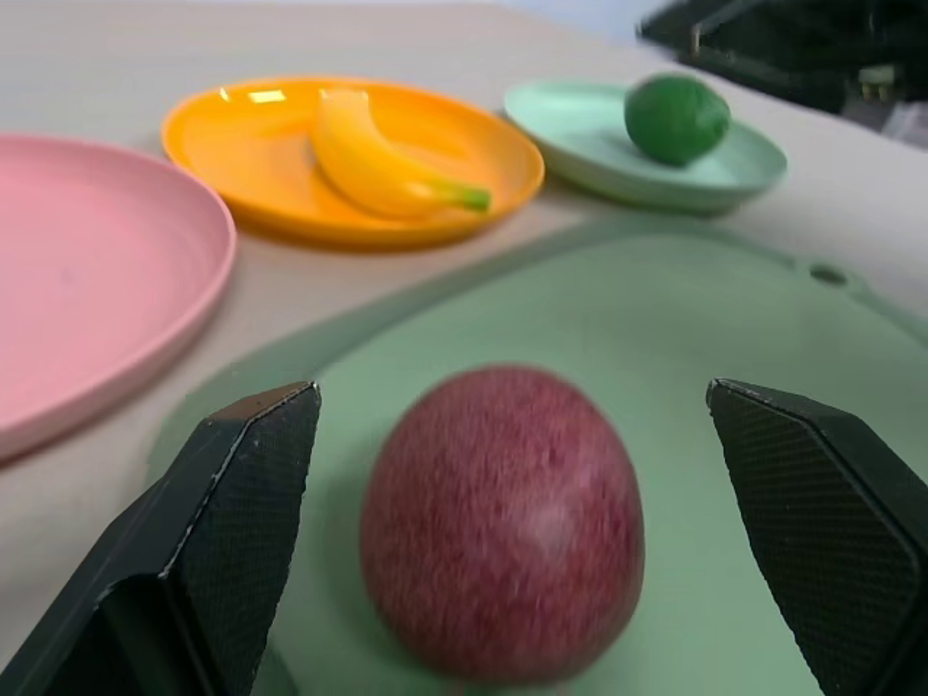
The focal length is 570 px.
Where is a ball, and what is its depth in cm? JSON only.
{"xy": [503, 524], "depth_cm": 9.2}
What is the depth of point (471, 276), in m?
0.246
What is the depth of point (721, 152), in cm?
40.4
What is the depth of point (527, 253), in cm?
26.9
